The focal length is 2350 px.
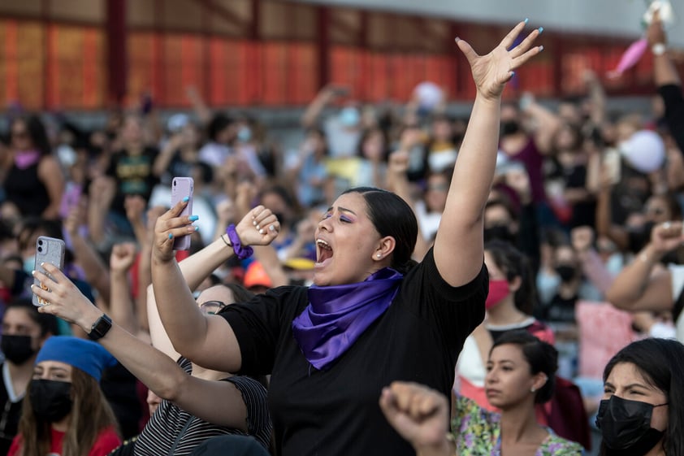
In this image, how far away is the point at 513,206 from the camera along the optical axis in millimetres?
14450

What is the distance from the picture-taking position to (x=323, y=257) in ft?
21.6

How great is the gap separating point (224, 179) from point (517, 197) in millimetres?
3531

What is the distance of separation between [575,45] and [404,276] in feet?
203

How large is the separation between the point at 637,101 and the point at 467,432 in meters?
61.1

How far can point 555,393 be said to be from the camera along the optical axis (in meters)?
9.88

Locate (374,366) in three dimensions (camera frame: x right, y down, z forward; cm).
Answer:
(8, 36, 605)

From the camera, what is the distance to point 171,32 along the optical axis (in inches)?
1505

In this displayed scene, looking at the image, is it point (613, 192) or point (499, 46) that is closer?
point (499, 46)

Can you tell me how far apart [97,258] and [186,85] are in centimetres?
2645

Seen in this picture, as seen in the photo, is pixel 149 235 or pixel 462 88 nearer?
pixel 149 235

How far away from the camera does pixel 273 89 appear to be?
1706 inches

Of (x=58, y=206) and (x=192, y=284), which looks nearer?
(x=192, y=284)

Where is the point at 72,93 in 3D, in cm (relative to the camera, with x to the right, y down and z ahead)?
(-393, -197, 3426)

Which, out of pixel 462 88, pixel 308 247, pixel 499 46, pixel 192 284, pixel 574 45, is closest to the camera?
pixel 499 46

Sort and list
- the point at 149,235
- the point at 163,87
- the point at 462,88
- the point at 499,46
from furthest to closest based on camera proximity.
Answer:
the point at 462,88 → the point at 163,87 → the point at 149,235 → the point at 499,46

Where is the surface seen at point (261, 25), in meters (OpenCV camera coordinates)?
(-1.43, -3.62, 41.99)

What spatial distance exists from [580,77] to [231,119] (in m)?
39.5

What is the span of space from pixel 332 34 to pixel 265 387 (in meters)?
38.7

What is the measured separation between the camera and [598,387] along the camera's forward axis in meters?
14.5

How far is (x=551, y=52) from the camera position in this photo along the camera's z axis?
65283mm

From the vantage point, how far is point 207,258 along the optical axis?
7.40 m

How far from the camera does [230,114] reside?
36819mm
